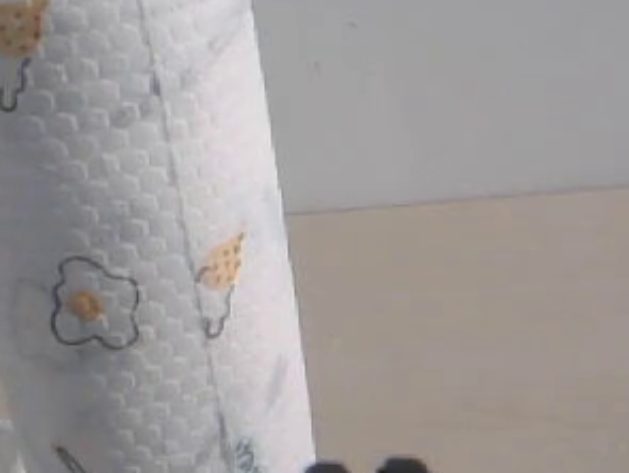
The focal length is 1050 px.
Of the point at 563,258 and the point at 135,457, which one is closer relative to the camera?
the point at 135,457

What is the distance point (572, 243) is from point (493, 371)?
150mm

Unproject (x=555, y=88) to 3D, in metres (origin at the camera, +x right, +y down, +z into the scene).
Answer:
(0.154, -0.095, 0.668)

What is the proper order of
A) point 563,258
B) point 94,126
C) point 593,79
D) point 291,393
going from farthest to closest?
point 593,79
point 563,258
point 291,393
point 94,126

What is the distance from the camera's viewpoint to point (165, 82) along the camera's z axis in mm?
233

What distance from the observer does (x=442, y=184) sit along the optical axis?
0.703m

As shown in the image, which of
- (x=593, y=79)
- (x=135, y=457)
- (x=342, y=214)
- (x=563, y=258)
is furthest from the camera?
(x=342, y=214)

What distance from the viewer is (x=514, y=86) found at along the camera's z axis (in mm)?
668

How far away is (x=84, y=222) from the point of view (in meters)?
0.240

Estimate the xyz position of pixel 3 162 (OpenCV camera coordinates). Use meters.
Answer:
(-0.068, -0.016, 0.237)

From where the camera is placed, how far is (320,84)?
672mm

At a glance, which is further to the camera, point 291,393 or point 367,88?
point 367,88

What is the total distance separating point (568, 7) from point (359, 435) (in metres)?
0.315

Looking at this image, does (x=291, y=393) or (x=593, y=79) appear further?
(x=593, y=79)

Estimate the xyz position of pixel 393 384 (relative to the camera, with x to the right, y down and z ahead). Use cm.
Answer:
(3.9, 7.3, 51.4)

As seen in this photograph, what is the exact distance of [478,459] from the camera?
45.3cm

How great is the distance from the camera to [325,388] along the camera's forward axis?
0.517 metres

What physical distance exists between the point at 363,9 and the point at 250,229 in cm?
41.5

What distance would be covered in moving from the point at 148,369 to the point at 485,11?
1.476 ft

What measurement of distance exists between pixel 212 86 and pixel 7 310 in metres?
0.075

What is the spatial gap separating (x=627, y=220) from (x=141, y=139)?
0.481 meters

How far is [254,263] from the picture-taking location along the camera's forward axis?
0.264 m

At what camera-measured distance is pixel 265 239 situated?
267mm
